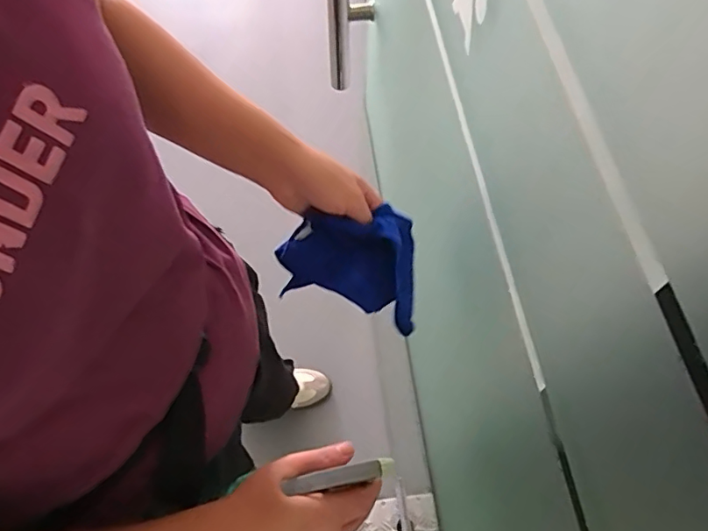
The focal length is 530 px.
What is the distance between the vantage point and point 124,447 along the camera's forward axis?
360mm

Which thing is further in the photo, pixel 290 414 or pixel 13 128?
pixel 290 414

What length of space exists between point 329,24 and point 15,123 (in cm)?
75.1

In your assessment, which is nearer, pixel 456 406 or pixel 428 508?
pixel 456 406

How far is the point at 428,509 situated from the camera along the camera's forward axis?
47.36 inches

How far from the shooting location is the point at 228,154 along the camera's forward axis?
0.484 metres

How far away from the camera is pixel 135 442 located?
36.4 cm

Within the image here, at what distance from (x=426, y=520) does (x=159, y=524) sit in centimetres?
94.7

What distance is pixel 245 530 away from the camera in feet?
1.312

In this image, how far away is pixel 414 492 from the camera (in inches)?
48.06

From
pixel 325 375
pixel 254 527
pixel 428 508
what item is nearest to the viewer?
pixel 254 527

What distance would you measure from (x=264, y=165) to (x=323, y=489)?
11.01 inches

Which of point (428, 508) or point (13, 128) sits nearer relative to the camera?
point (13, 128)

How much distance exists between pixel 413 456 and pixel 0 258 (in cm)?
115.4

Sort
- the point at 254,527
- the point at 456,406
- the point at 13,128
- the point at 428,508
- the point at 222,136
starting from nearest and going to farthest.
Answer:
1. the point at 13,128
2. the point at 254,527
3. the point at 222,136
4. the point at 456,406
5. the point at 428,508

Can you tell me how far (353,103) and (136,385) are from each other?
0.790 metres

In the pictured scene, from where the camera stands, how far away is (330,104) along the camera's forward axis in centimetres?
101.8

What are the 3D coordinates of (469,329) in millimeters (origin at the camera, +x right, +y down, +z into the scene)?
(178, 98, 827)

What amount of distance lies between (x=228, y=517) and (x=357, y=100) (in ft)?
2.645

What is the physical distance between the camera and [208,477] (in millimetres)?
426

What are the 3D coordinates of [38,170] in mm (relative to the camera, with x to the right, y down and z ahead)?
(-135, -41, 228)

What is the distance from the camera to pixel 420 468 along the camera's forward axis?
4.053 ft

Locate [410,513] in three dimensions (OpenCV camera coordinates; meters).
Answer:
(0.128, 0.563, 1.210)
